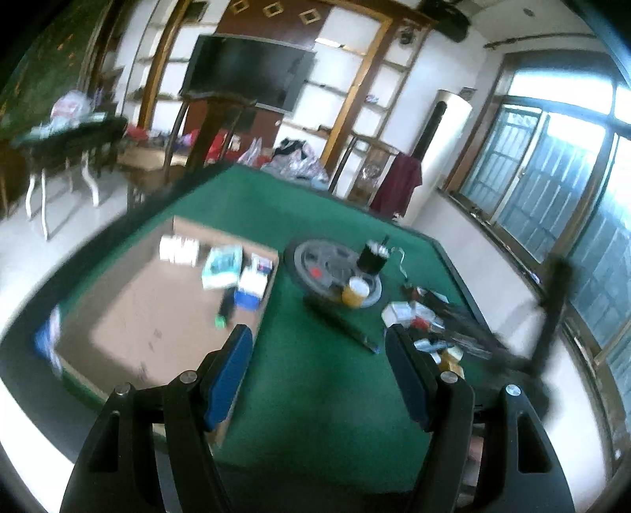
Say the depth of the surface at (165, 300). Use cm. Its depth is about 26.2 cm.
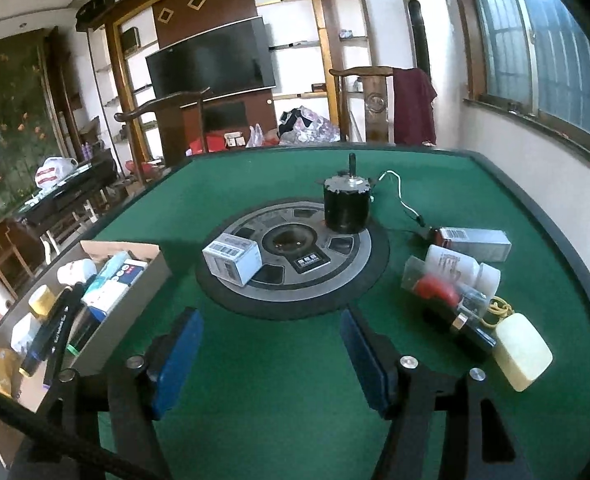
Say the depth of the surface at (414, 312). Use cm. Its depth is about 19.3 cm.
